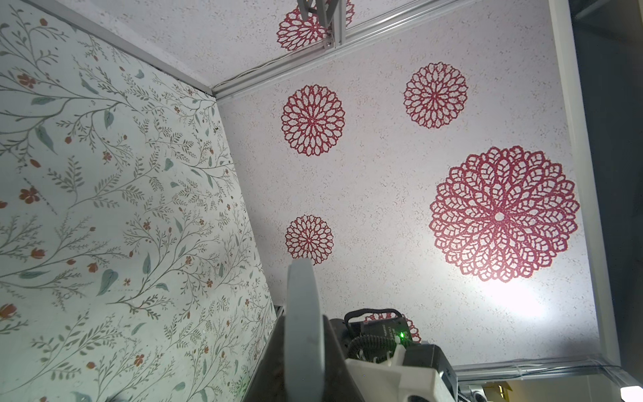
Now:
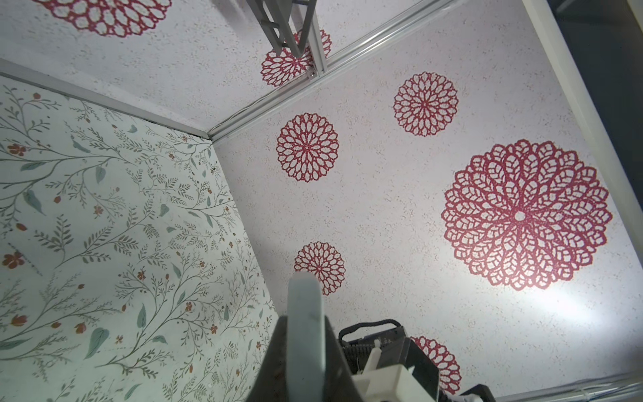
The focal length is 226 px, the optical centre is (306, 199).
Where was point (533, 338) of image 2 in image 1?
[487, 322]
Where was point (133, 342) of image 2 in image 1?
[139, 285]
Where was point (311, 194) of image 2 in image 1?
[310, 169]
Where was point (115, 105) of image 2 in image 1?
[122, 45]
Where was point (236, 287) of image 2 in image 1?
[231, 247]
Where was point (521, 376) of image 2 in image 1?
[471, 351]
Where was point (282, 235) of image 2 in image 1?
[277, 203]
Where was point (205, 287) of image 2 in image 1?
[203, 244]
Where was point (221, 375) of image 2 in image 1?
[214, 324]
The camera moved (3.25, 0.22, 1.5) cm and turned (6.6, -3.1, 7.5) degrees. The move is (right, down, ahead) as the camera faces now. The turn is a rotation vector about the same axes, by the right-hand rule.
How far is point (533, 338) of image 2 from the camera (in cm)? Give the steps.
In image 1: (487, 322)
Lens distortion: small, but non-square pixels can throw off triangulation
Depth by eye ≈ 63.0 cm
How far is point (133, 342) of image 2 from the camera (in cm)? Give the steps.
In image 1: (139, 285)
Lens distortion: small, but non-square pixels can throw off triangulation
Depth by eye ≈ 31.7 cm
